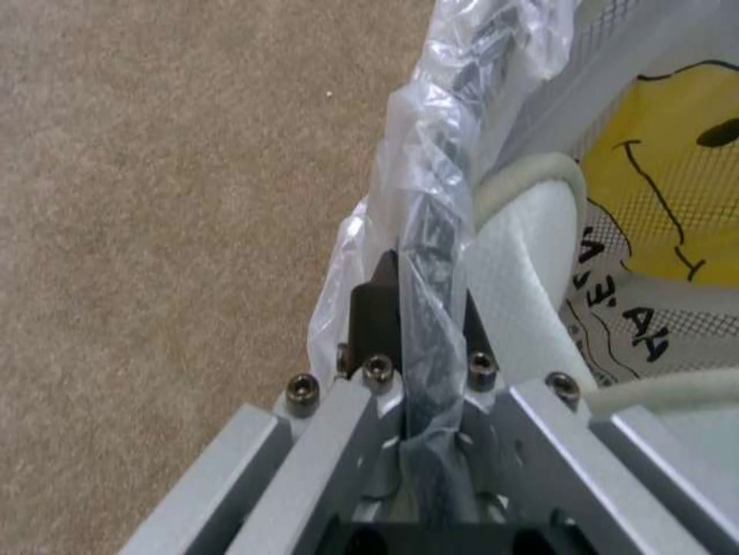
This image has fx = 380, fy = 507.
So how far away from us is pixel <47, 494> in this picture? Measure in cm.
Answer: Estimated at 27.0 centimeters.
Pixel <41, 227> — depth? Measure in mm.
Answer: I'd estimate 327 millimeters.
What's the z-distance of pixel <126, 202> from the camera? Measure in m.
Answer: 0.344 meters or so.
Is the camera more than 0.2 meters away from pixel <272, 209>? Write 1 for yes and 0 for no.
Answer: 1
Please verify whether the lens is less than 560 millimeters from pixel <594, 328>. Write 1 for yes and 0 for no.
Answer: 1
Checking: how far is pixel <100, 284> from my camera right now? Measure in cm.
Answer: 31.9 centimeters or so.
